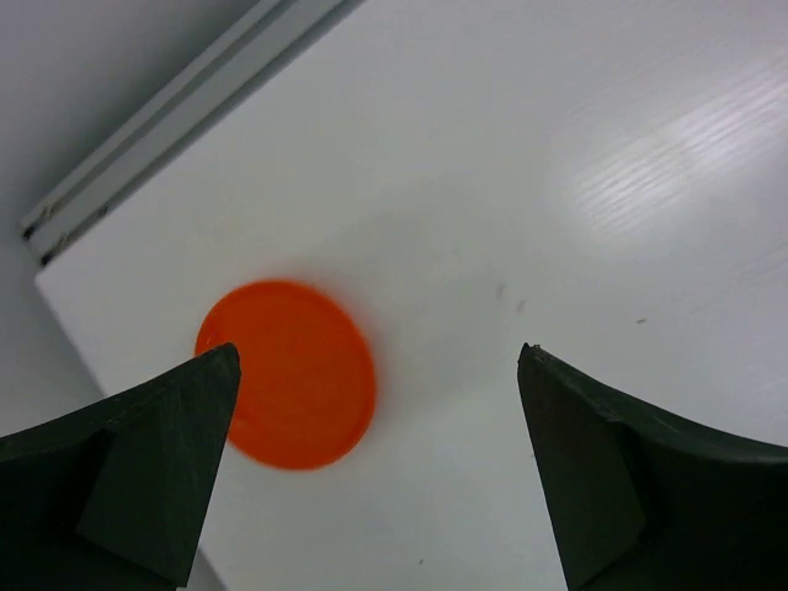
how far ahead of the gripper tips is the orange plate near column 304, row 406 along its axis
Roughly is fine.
Something like 4 inches.
